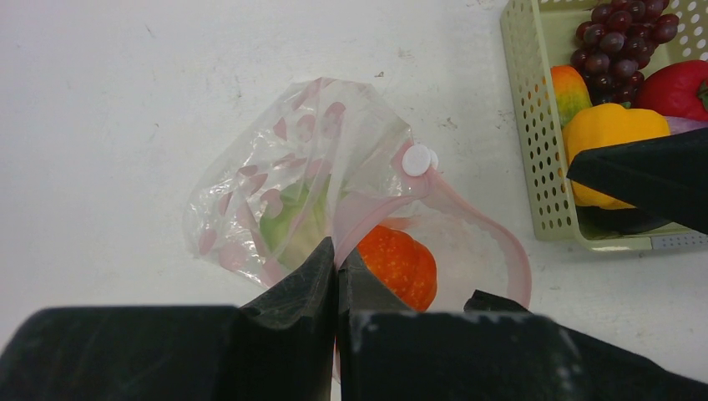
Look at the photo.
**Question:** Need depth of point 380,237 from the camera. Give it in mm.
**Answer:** approximately 251mm

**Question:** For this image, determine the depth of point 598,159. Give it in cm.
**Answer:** approximately 16.6cm

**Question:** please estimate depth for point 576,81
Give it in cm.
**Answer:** approximately 35.5cm

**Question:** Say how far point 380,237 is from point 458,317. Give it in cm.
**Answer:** approximately 21.9cm

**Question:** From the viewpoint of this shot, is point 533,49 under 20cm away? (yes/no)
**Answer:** no

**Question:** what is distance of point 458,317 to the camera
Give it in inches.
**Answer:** approximately 1.3in

